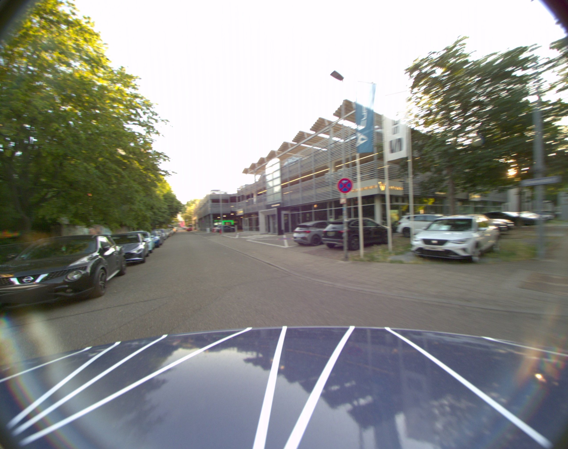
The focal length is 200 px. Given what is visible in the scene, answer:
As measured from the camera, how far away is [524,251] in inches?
301

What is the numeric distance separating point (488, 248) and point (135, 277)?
12.5 meters

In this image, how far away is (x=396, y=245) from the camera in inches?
401

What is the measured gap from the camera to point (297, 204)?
21163 millimetres

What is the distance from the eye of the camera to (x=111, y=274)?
5999mm

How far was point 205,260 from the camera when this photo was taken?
33.4 feet

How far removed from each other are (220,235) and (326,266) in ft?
97.0

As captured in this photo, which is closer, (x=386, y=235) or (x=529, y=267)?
(x=529, y=267)

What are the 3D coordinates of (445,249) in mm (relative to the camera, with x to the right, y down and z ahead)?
(4981, 694, 6193)

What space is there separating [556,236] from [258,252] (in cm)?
1845

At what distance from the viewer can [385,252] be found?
30.9 feet

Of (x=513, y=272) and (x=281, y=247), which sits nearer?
(x=513, y=272)

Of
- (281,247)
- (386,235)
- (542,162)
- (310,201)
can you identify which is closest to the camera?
(542,162)

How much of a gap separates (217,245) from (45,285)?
14.7 meters

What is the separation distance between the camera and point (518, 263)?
21.2ft

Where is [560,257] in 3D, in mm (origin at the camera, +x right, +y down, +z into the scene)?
(9786, 1105, 7094)

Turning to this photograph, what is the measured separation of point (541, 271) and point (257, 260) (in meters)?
9.32

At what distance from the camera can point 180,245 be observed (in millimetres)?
19176

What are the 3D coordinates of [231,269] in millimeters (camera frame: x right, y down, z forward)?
(-2084, 1685, 7786)

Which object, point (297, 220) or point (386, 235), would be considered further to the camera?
point (297, 220)

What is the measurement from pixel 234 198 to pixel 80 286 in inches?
1940

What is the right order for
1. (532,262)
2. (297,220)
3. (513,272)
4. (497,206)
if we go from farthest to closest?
(497,206), (297,220), (532,262), (513,272)

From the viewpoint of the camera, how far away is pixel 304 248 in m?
12.4
